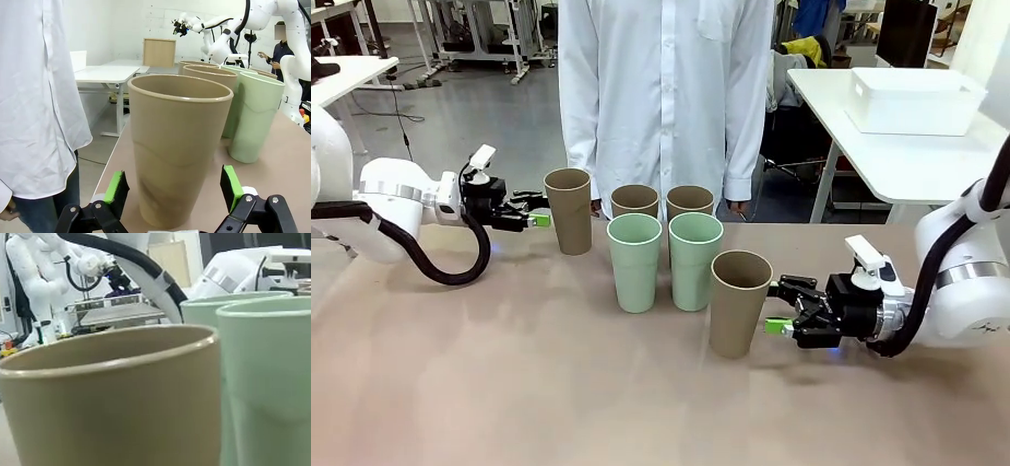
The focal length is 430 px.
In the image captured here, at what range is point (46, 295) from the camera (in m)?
2.37

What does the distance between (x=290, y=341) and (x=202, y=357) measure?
2.91 inches

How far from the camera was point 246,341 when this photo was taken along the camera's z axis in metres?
0.21

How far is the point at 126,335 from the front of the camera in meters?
0.21

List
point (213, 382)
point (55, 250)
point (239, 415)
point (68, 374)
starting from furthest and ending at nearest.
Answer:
point (55, 250)
point (239, 415)
point (213, 382)
point (68, 374)

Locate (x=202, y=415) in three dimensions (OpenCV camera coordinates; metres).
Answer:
(0.016, 0.022, 0.141)

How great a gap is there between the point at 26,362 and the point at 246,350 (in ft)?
0.35

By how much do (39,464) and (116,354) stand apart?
81 millimetres

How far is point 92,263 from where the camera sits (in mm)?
2377

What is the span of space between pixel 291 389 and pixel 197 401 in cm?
8.1

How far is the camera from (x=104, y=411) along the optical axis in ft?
0.41

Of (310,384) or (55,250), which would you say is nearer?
(310,384)

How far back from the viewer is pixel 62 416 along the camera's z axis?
0.416 feet

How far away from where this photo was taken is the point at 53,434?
130 millimetres

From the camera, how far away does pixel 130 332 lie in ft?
0.68

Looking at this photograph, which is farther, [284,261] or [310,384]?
[284,261]

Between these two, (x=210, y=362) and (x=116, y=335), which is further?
(x=116, y=335)

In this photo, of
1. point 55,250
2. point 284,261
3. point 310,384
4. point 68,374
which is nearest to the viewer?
point 68,374

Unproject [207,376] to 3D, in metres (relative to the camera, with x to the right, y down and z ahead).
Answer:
(0.017, 0.009, 0.141)

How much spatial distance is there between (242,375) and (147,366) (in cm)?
10.2

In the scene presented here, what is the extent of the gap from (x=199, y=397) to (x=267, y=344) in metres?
0.07

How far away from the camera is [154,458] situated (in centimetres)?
13.2

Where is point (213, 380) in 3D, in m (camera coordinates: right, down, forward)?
(0.020, 0.010, 0.144)
